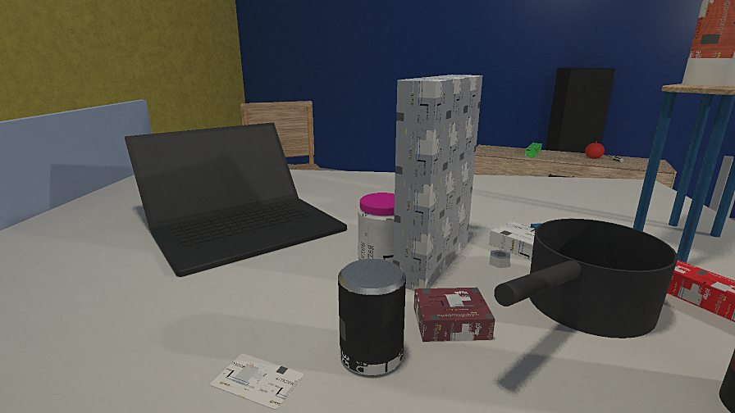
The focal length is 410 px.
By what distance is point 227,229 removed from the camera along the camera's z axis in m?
0.807

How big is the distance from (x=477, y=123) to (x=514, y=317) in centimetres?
31.9

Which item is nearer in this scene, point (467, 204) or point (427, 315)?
point (427, 315)

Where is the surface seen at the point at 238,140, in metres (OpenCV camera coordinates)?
(-0.301, -0.154, 0.963)

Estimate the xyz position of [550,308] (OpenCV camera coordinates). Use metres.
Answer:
(0.244, 0.137, 0.553)

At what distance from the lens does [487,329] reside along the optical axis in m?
0.507

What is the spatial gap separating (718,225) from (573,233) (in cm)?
38.9

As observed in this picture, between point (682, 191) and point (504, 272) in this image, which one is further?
point (682, 191)

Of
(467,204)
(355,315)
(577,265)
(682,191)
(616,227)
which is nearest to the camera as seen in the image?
(355,315)

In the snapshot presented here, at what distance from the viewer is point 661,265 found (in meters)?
0.559

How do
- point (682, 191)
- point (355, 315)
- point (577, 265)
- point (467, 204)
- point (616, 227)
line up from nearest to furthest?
point (355, 315) < point (577, 265) < point (616, 227) < point (467, 204) < point (682, 191)

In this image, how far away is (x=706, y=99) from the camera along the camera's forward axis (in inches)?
30.43

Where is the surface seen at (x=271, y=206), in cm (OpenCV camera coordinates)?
(-21.6, -0.1, 93.6)

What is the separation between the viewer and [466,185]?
0.701 meters

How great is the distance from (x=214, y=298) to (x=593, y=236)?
0.580 metres

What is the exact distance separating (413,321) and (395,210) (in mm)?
156

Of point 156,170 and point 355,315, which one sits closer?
point 355,315

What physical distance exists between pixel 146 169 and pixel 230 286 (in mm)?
377

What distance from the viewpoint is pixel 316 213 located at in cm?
89.5

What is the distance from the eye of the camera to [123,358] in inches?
18.95

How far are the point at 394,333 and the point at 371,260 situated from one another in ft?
0.275

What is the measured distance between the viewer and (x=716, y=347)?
50.0 centimetres

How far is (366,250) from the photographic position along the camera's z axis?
685 millimetres
